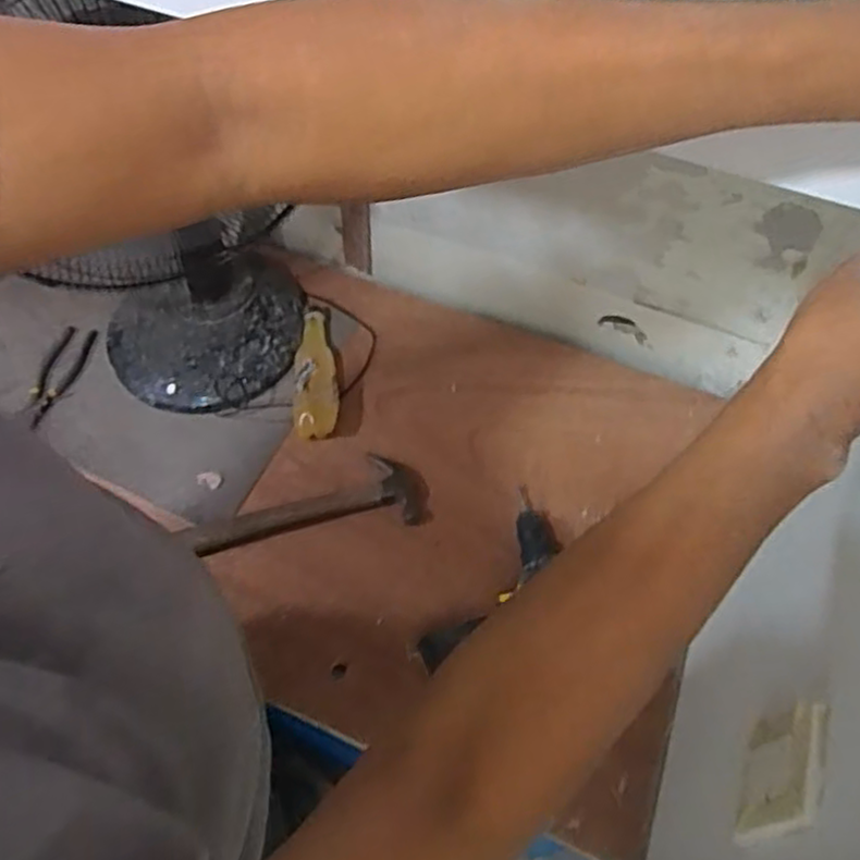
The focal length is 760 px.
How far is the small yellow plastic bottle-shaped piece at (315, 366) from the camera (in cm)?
107.0
